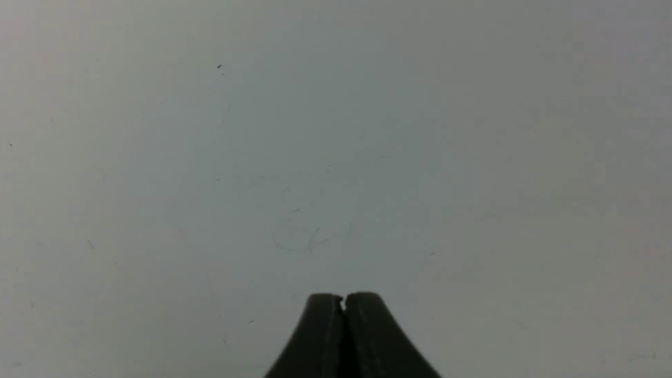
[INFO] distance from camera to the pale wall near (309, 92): 58.9 centimeters
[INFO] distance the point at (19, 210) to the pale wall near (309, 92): 34.5 centimeters
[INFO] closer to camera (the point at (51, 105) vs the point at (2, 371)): the point at (51, 105)
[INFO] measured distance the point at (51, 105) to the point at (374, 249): 35.7 centimeters
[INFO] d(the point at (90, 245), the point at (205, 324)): 15.0 centimeters
